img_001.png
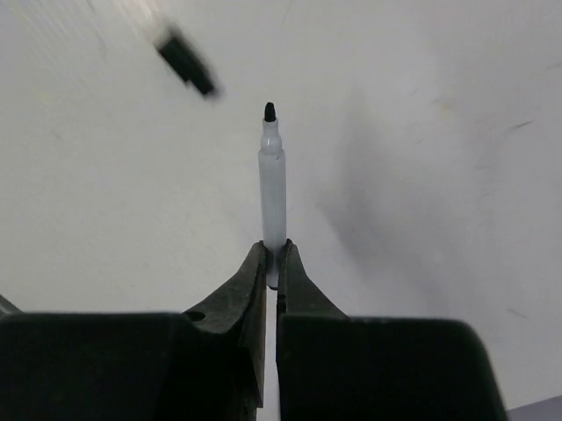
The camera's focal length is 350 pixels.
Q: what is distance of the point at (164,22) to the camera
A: Around 18.5 cm
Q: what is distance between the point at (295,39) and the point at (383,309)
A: Around 20.5 cm
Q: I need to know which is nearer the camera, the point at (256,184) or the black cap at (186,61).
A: The black cap at (186,61)
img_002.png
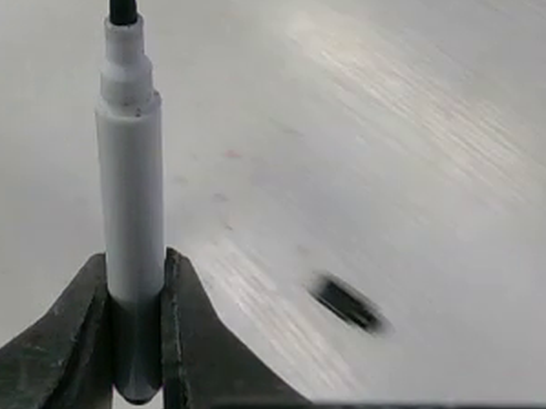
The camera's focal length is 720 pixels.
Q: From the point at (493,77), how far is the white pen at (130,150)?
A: Around 31.0 cm
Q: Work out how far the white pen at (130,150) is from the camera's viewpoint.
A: Around 9.8 cm
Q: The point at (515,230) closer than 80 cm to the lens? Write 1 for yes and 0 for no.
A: 1
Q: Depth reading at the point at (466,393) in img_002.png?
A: Around 35.3 cm
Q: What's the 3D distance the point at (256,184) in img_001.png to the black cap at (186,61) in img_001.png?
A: Around 8.3 cm
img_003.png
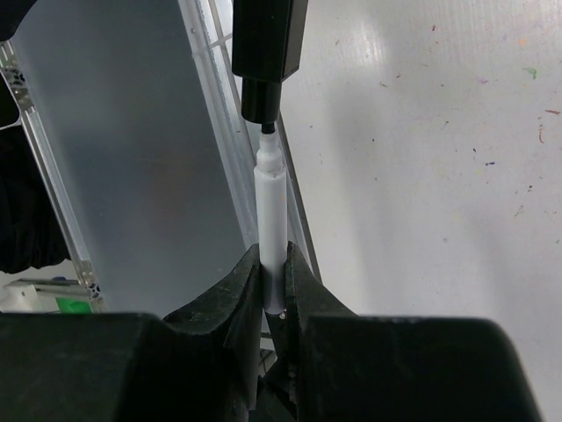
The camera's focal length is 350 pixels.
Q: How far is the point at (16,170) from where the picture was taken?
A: Around 75.5 cm
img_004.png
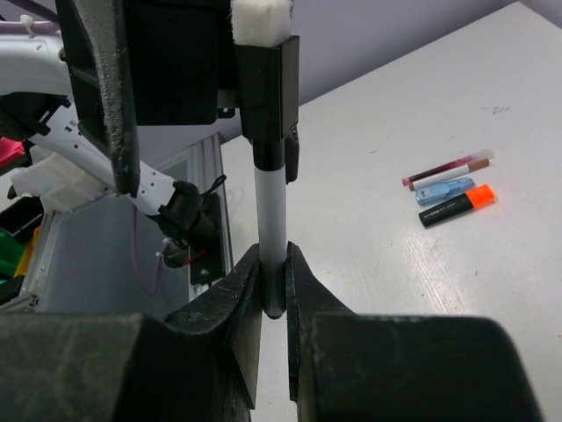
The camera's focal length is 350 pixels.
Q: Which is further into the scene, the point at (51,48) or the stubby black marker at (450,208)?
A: The stubby black marker at (450,208)
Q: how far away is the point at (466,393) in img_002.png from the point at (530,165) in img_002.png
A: Around 11.1 cm
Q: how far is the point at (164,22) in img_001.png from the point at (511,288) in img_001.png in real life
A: Around 29.9 cm
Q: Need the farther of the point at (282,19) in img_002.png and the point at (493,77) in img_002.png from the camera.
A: The point at (282,19) in img_002.png
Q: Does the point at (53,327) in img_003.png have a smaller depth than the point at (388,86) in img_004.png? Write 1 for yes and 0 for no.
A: 1
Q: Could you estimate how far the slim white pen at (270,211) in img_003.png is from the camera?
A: Around 10.0 cm
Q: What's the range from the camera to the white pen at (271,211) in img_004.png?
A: Around 10.1 cm
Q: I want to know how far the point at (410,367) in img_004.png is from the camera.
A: Around 3.1 cm
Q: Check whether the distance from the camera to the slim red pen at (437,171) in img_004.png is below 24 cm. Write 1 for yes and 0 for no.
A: 0
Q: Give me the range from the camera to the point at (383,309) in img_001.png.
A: Around 27.3 cm
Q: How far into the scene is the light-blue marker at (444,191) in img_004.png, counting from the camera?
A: Around 52.5 cm
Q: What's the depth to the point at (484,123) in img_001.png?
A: Around 20.7 cm
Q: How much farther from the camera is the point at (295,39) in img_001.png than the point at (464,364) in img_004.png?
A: 15.7 cm
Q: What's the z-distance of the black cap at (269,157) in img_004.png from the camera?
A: Around 9.1 cm
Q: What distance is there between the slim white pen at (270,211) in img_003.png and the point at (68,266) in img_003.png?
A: Around 90.0 cm
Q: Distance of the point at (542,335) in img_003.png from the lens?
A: Around 28.6 cm
